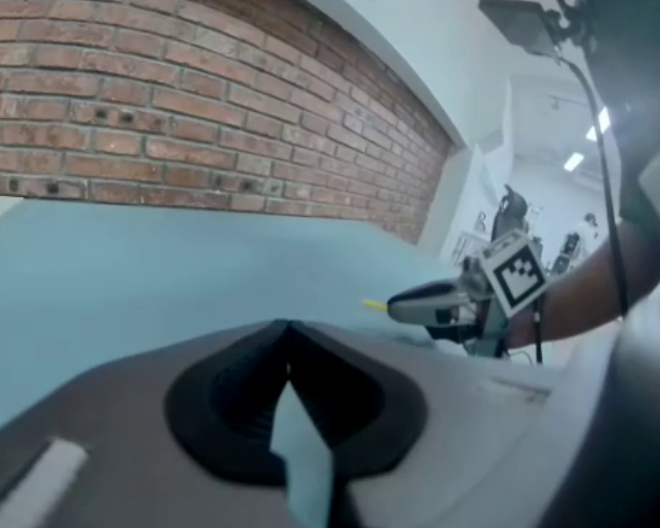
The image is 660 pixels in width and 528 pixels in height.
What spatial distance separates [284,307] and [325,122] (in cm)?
60.0

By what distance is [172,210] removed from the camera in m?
0.42

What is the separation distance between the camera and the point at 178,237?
1.117 feet

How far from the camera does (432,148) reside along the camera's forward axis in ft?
3.94

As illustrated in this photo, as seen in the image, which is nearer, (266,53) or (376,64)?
(266,53)

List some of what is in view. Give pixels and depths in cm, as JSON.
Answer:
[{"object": "table", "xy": [87, 274], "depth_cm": 17.5}]

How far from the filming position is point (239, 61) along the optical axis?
34.2 centimetres

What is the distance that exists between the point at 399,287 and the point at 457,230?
1.53m

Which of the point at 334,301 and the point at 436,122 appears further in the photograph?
the point at 436,122

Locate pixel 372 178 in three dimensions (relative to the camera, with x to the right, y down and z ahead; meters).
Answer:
(0.198, -0.371, 0.911)

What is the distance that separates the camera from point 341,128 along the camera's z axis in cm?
66.0

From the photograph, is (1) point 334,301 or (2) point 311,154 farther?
(2) point 311,154

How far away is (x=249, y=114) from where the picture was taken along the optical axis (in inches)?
17.14

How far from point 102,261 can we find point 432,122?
4.965 ft

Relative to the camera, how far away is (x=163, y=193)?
399mm

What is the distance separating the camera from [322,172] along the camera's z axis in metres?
0.70

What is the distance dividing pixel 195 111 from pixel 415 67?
2.504ft

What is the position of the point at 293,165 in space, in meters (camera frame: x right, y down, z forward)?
(-0.107, -0.301, 0.607)
